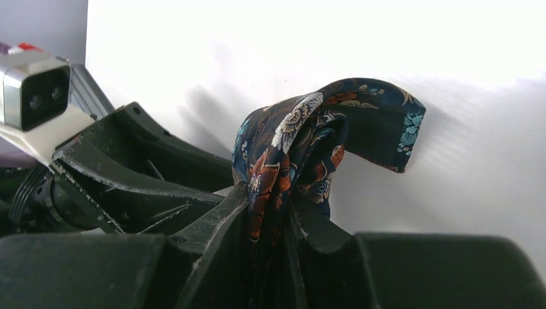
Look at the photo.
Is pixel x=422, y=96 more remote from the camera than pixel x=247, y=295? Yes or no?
yes

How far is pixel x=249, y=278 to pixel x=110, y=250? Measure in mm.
It's about 71 millimetres.

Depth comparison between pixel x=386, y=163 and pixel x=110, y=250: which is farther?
Pixel x=386, y=163 is further.

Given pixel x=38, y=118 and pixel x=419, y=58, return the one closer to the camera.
Pixel x=419, y=58 is the nearer one.

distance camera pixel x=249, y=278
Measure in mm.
95 millimetres.

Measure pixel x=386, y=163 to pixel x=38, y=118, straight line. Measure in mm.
About 226 millimetres, straight-line.

